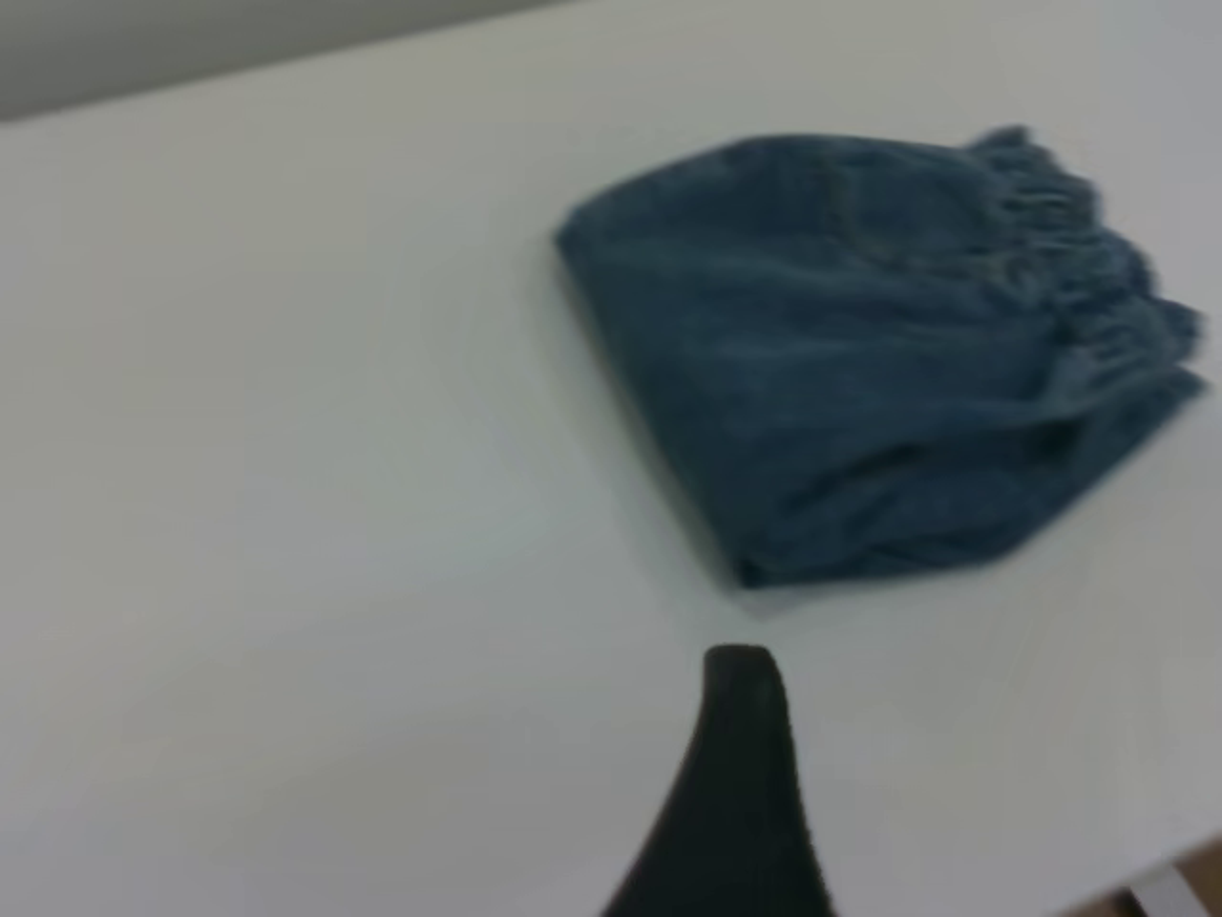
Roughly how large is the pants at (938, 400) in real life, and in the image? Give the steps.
Real size ≈ 22.4 cm
Endpoints: (791, 134), (1018, 545)
Apparent size = sqrt((1018 - 791)^2 + (545 - 134)^2) = 470 px
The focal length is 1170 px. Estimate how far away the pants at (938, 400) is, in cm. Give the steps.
Depth = focal length * real size / apparent size = 1170 * 22.4 / 470 = 55.8 cm
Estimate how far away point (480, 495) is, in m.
0.521
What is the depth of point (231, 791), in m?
0.438
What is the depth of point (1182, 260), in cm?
62.9
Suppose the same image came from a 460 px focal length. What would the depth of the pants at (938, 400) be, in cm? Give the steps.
Depth = focal length * real size / apparent size = 460 * 22.4 / 470 = 21.9 cm
